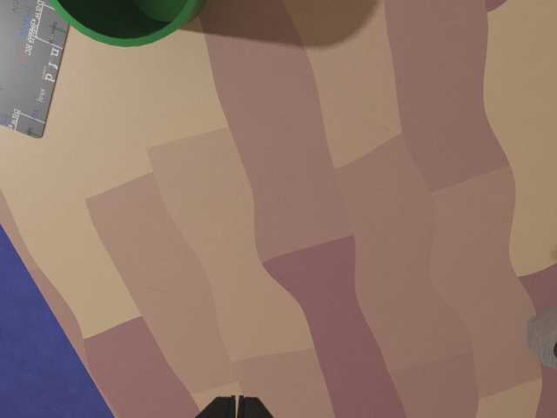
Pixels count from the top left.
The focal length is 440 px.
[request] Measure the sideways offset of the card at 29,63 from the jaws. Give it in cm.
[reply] 13 centimetres left
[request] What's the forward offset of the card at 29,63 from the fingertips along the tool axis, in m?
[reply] 0.16 metres
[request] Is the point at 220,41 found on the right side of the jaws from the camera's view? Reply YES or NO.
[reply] NO
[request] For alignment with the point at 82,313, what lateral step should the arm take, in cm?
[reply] 13 centimetres left
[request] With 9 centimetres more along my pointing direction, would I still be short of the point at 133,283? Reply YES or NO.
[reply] YES
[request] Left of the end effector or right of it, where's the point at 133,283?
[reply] left
